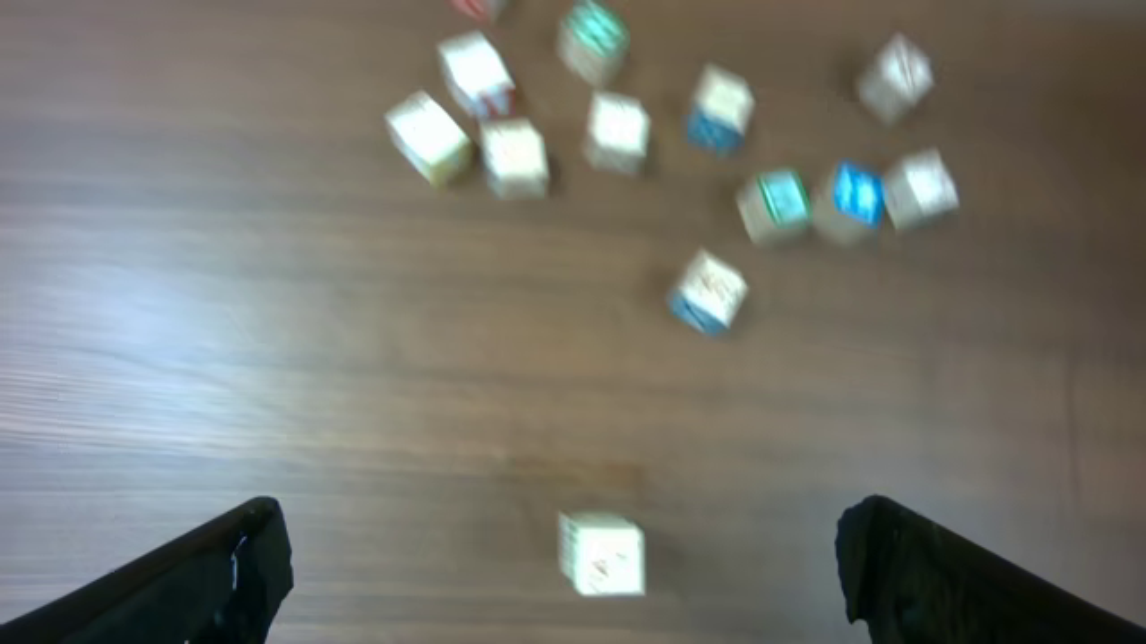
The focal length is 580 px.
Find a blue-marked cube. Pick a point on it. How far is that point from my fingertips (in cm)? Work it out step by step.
Where the fingertips would meet: at (568, 529), depth ≈ 9.5 cm
Blue-marked cube: at (706, 297), depth ≈ 33.5 cm
Forward = object depth - fingertip depth = 33.5 - 9.5 = 24.0 cm
Right of the fingertips ≈ 7.7 cm
Down from the fingertips ≈ -4.9 cm
Total distance = sqrt(forward^2 + right^2 + down^2) = sqrt(24.0^2 + 7.7^2 + (-4.9)^2) = 25.7 cm
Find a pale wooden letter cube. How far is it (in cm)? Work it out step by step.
Position in the image: (427, 135)
Edges: (407, 158), (451, 120)
Size in the image = sqrt((451 - 407)^2 + (158 - 120)^2) = 58 px
Physical size ≈ 3.5 cm
Distance from the camera = focal length * physical size / size in the image = 580 * 3.5 / 58 = 35.0 cm
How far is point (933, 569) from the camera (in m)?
0.075
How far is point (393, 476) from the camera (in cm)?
31.9
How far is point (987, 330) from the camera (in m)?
0.386
